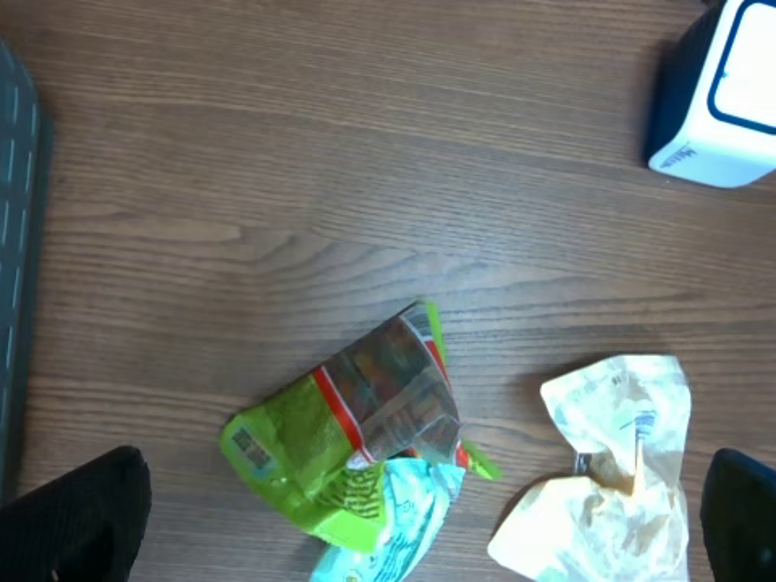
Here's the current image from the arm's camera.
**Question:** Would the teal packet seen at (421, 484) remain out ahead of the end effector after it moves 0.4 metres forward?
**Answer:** no

